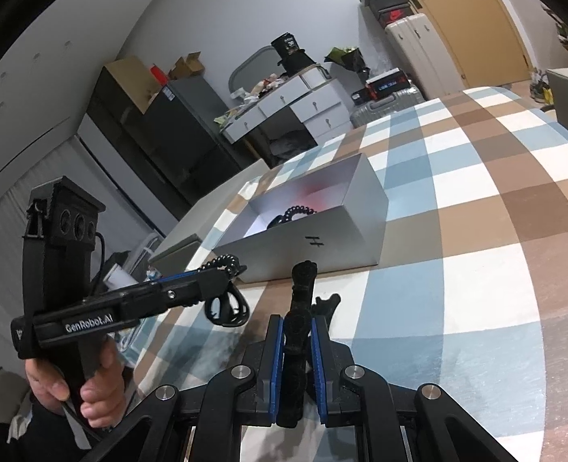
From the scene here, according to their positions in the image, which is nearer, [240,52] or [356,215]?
[356,215]

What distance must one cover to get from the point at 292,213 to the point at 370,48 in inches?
79.44

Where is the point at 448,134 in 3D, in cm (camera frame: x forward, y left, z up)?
(28.7, -23.3, 14.7)

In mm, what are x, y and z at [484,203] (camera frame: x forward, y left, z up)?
(163, -170, 29)

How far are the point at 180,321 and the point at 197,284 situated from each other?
0.26 meters

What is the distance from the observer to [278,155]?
208.7 centimetres

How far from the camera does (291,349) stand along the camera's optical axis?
4.09 inches

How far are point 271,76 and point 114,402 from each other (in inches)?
81.60

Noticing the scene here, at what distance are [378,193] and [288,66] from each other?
1.72 m

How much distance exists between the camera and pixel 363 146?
1.462ft

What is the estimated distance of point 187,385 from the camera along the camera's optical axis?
224mm

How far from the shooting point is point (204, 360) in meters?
0.24

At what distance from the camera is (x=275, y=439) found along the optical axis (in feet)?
0.41

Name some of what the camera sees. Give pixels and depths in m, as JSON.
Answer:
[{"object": "black hair clip", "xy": [299, 321], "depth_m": 0.112}]

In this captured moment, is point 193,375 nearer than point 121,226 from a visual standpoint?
Yes

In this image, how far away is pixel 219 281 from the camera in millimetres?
162

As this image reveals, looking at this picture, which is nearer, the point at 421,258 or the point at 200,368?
the point at 421,258

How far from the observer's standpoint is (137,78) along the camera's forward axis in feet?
6.53
